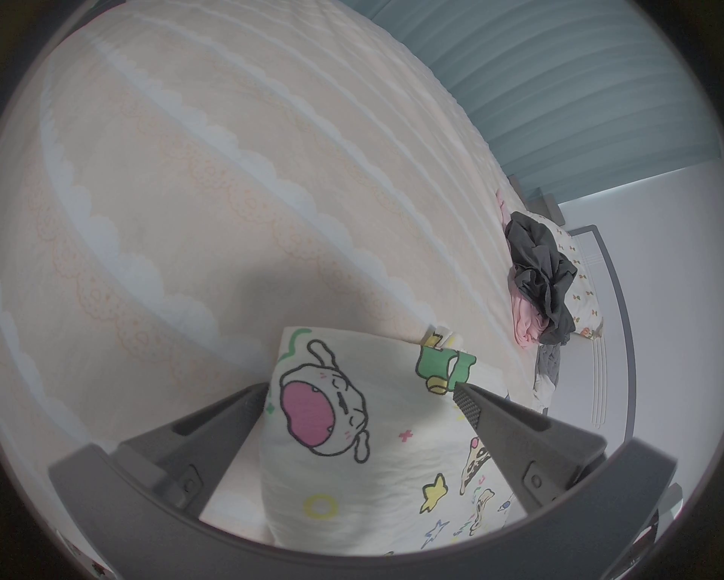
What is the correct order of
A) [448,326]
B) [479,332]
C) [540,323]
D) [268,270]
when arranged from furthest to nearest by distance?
[540,323], [479,332], [448,326], [268,270]

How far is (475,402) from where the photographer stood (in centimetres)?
7.2

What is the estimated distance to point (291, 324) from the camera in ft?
0.283

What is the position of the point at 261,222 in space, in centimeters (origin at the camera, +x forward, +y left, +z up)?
(8.4, 4.8, 3.2)

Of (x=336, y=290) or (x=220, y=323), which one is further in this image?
(x=336, y=290)

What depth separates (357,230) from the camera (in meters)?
0.120

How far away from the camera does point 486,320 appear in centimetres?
22.3

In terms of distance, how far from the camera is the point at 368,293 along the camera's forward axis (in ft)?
0.380

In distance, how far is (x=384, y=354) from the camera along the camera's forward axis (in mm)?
92

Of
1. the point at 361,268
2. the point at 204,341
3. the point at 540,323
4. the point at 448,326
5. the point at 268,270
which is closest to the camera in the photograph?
the point at 204,341

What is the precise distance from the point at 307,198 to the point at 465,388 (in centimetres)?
13.2

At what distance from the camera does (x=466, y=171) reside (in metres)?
0.307

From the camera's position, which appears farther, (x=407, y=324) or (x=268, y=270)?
(x=407, y=324)

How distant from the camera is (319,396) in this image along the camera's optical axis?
0.071 metres

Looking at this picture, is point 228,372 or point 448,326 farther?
point 448,326

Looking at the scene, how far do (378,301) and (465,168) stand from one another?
14.07 inches

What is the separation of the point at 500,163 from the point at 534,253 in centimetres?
119.3

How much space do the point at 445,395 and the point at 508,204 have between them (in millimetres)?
709

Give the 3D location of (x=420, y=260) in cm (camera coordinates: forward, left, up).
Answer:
(15.4, -4.8, 2.4)

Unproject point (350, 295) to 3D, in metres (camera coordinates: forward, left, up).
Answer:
(0.108, 0.006, -0.003)

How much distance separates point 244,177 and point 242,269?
4.9 cm

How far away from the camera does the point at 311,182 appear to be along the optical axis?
0.347 ft

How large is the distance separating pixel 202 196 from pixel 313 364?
0.296 feet
